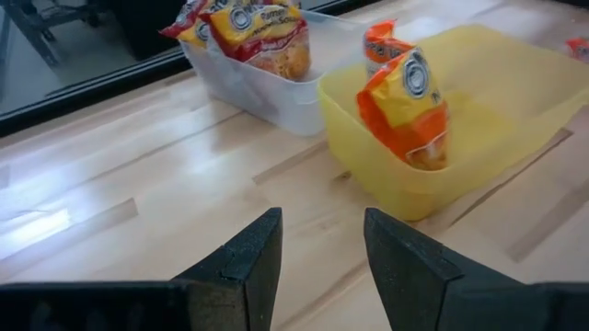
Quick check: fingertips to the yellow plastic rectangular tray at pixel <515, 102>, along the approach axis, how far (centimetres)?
About 18.7 centimetres.
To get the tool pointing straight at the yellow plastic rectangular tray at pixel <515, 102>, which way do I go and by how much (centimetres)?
19.5 centimetres right, 1.9 centimetres up.
